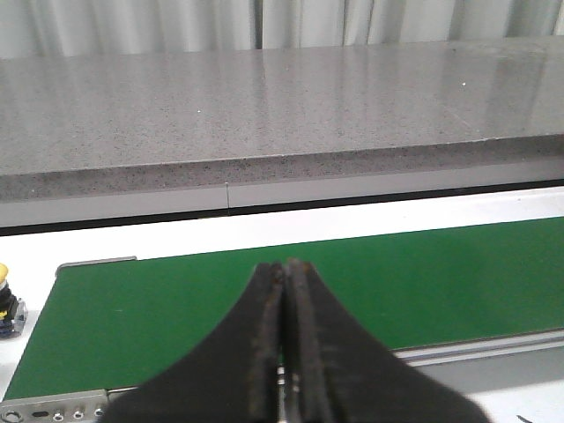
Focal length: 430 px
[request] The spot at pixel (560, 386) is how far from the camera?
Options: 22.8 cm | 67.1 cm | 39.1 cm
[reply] 39.1 cm
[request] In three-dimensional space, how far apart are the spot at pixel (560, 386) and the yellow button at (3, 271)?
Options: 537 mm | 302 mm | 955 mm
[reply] 537 mm
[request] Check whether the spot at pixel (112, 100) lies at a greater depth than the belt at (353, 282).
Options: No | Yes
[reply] Yes
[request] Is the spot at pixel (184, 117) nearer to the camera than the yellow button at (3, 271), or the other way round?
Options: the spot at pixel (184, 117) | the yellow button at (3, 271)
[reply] the yellow button at (3, 271)
